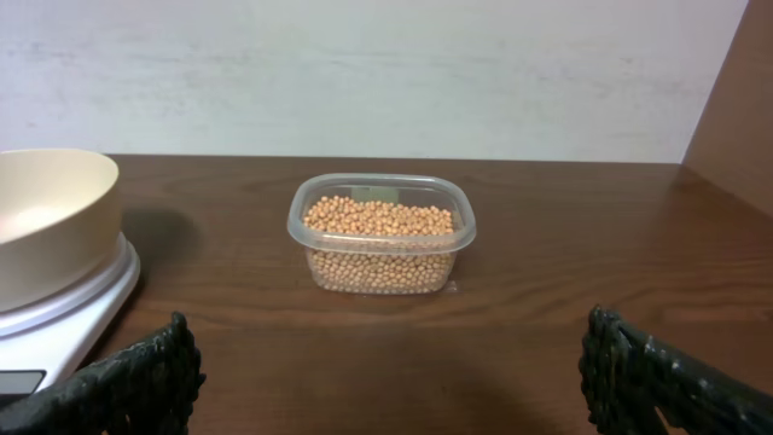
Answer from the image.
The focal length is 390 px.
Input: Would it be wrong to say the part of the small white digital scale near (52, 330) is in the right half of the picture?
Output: yes
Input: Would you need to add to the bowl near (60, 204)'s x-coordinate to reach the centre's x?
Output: yes
